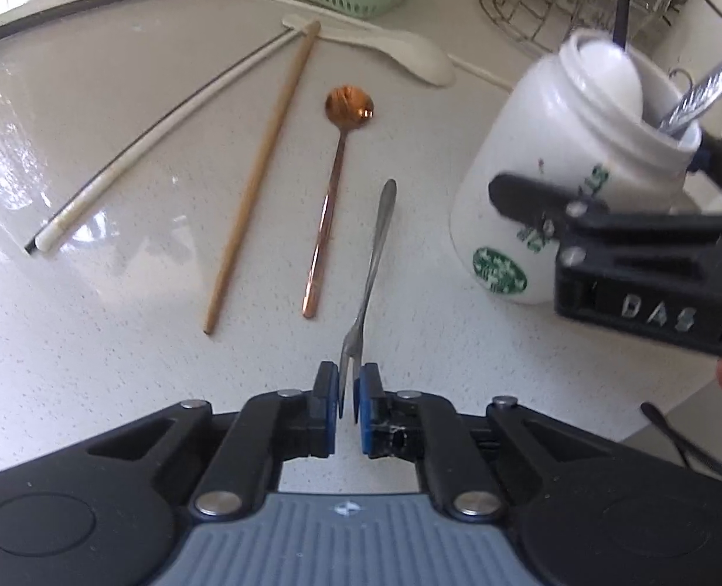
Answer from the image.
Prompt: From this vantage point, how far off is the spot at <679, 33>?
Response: about 13.3 inches

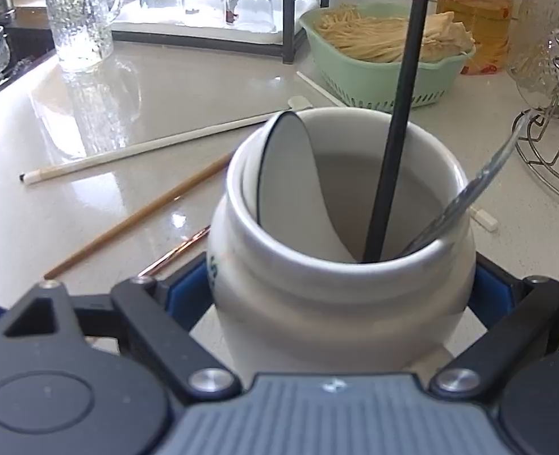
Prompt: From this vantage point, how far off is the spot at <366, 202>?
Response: about 5.2 inches

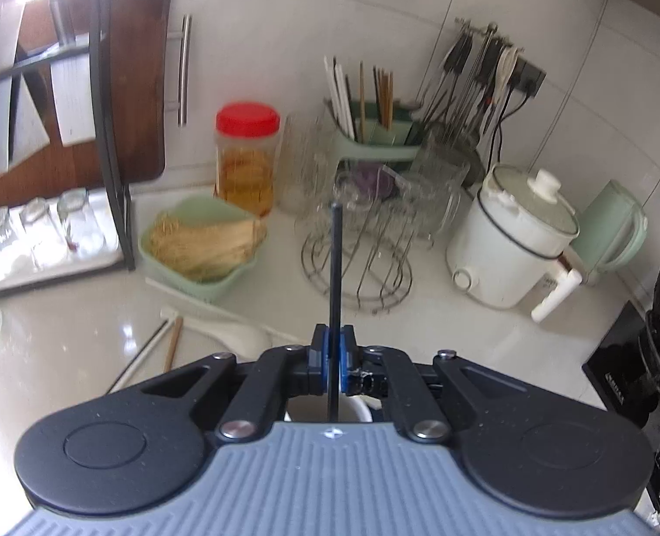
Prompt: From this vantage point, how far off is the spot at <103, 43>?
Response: about 7.7 inches

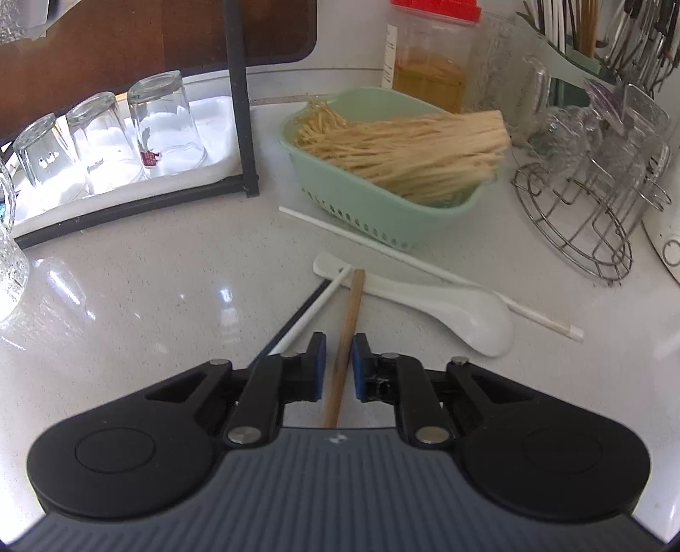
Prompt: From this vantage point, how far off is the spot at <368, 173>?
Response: about 7.5 inches

